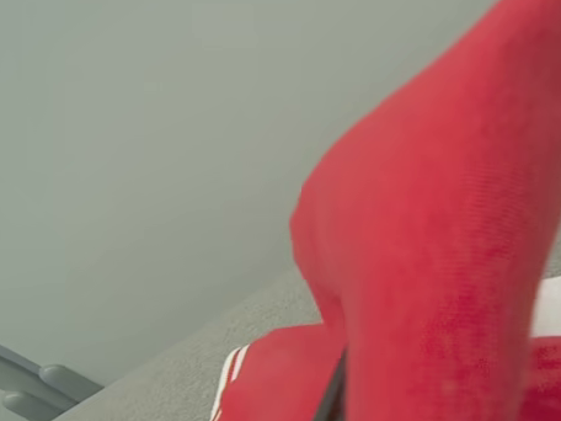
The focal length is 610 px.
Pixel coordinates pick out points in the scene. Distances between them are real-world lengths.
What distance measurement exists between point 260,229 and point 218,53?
0.635ft

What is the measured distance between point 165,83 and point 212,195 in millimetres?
123

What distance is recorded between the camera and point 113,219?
0.66m

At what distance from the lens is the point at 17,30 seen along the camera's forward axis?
1.784 feet

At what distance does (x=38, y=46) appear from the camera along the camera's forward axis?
551 mm

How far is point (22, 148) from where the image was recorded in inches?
24.14

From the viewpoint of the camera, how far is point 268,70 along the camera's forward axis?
553 millimetres

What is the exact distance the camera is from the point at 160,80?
1.849 feet

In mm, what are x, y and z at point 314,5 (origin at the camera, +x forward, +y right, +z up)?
(516, 31, 165)

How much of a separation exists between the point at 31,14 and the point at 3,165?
160 mm

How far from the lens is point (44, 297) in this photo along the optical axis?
0.74m

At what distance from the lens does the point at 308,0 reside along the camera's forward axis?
0.51 metres

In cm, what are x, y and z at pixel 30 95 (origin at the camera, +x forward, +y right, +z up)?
(58.0, -21.2, 9.7)

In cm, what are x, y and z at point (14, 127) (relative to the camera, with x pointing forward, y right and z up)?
(60.0, -23.4, 7.2)

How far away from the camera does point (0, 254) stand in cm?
69.9
